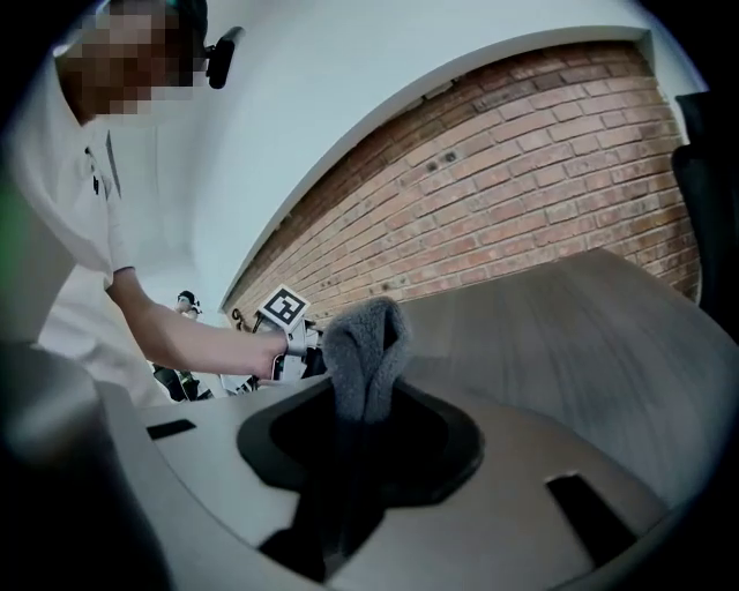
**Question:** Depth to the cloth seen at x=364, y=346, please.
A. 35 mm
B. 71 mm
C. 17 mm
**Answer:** B

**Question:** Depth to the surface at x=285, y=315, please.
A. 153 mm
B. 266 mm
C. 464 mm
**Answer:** B

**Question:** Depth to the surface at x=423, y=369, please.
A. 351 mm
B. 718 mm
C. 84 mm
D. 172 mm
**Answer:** A

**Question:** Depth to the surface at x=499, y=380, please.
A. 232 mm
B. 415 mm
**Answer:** A

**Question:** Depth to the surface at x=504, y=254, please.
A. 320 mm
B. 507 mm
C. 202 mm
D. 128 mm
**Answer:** B

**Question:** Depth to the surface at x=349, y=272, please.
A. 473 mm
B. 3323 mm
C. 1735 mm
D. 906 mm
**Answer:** D

